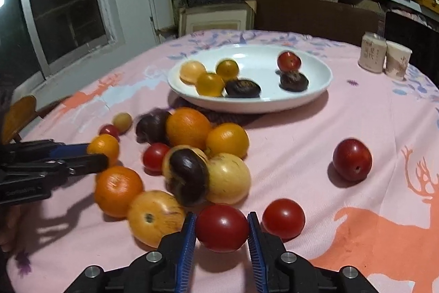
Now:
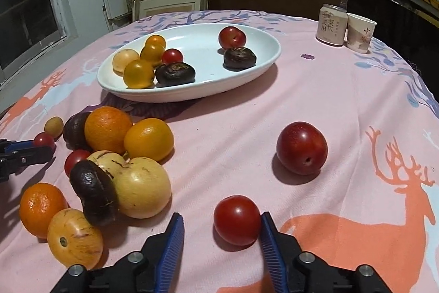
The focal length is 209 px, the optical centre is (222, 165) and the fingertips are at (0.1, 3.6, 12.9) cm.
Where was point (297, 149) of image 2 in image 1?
[351, 159]
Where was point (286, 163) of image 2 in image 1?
[340, 170]
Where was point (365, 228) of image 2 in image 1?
[398, 227]
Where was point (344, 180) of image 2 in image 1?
[383, 187]
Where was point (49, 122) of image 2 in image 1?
[118, 117]
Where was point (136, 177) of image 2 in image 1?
[228, 167]
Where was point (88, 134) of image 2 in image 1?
[171, 130]
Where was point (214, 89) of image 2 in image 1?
[277, 106]
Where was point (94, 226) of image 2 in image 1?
[182, 206]
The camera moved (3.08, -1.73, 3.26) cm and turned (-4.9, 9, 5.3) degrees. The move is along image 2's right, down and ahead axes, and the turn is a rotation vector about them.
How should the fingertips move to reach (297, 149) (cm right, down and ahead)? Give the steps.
Match in image 1: (351, 159)
Lens distortion: too large to triangulate
Depth by eye ≈ 13.4 cm
Right of the camera ≈ 5.1 cm
Down from the camera ≈ -1.1 cm
From the fingertips = (right, down, depth) - fingertips = (5.1, -1.1, 13.4) - (0.1, 3.6, 12.9) = (5.0, -4.7, 0.5) cm
Between the fingers? no
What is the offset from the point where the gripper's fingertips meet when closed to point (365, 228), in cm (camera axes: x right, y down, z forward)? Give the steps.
Match in image 1: (398, 227)
Lens distortion: large, but it mostly cancels out here
Without the rotation = (398, 227) rotated by (4.9, -9, -5.3) degrees = (349, 190)
Parallax in y = 190 - 228 = -38 px
Pixels from centre = 190 - 165 = 25 px
Depth = (focal length · move down - pixels from centre · move ahead) / parallax = (209 · (-1.73) - 25 · 3.26) / (-38) = (-361.57 - 81.5) / (-38) = -443.07 / (-38) = 11.7 cm
Right of the camera ≈ 10.1 cm
Down from the camera ≈ 4.4 cm
From the fingertips = (right, down, depth) - fingertips = (10.1, 4.4, 11.7) - (0.1, 3.6, 12.9) = (10.0, 0.8, -1.2) cm
Between the fingers? no
